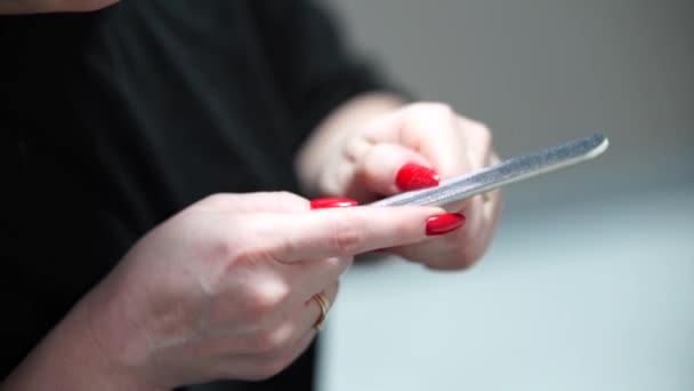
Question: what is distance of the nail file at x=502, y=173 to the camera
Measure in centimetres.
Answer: Approximately 46 centimetres

